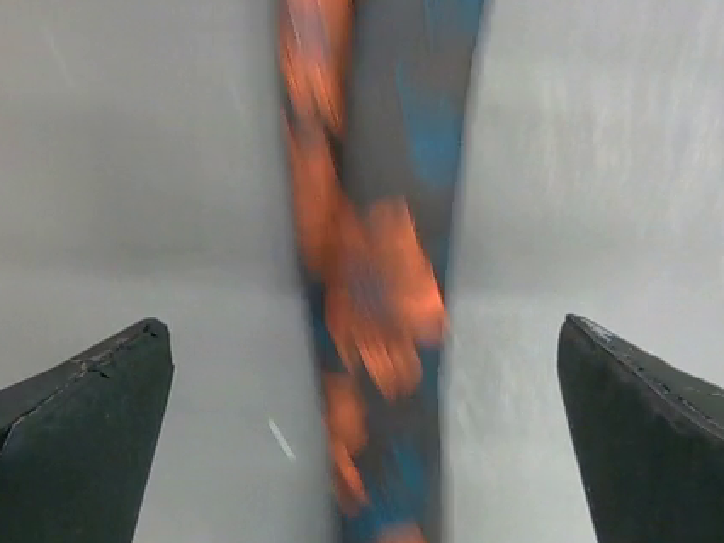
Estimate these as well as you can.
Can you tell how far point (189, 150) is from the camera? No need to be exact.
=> Around 18 cm
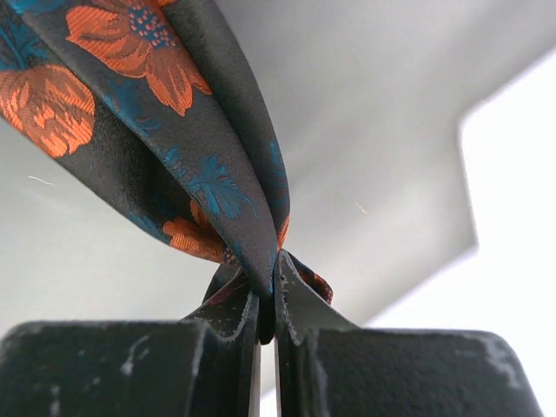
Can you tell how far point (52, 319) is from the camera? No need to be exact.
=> Around 18 cm
